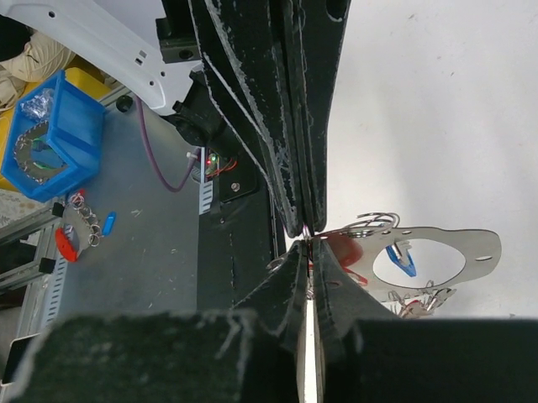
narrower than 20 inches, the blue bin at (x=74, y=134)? Yes.
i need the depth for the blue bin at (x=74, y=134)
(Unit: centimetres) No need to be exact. 74 centimetres.
